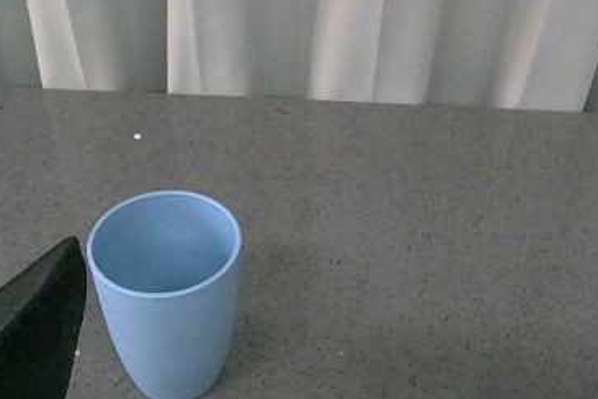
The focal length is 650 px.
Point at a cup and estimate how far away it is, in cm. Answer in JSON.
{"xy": [165, 246], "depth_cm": 38.7}
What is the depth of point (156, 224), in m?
0.379
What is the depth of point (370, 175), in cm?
57.6
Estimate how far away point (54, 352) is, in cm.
8.8
